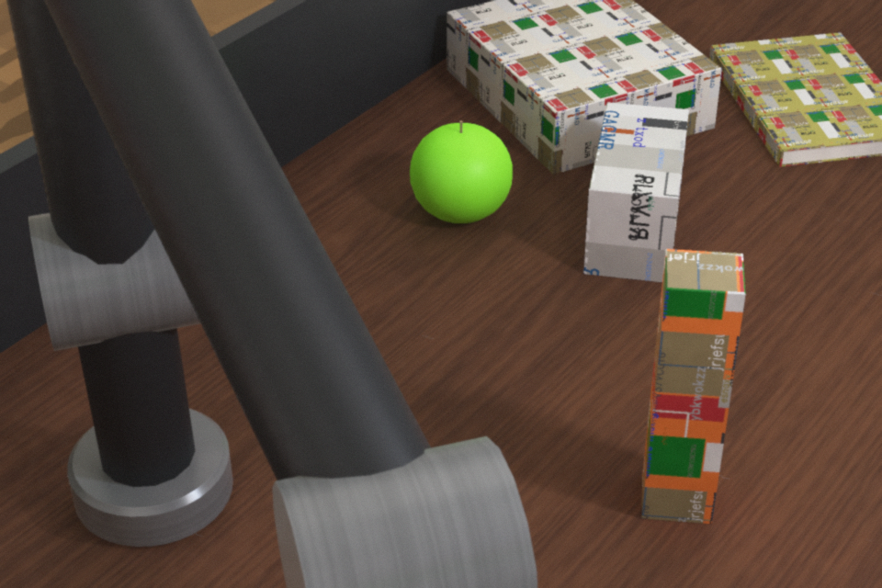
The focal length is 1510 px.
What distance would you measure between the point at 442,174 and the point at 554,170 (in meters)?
0.14

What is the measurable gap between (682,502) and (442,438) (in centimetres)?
17.3

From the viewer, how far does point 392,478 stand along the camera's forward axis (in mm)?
570

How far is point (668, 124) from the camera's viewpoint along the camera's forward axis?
1202 mm

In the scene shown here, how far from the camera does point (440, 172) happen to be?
118.7cm

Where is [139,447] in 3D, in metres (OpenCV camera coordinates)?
(-0.186, 0.095, 0.930)

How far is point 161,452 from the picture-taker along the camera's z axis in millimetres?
938

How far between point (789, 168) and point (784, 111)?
7.0 centimetres

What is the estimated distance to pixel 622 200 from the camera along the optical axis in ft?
3.71

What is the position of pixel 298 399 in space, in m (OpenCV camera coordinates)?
(-0.056, 0.041, 0.587)

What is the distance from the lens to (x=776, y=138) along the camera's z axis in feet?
4.28

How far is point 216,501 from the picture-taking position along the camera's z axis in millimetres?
965

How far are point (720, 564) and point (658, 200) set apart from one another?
11.85 inches

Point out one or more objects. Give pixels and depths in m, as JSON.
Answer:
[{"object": "book", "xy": [806, 96], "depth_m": 1.359}]

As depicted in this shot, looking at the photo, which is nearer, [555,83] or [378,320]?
[378,320]

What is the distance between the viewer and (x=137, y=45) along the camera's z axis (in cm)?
65.4

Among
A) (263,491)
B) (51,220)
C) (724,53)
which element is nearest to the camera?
(51,220)

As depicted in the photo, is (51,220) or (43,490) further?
(43,490)
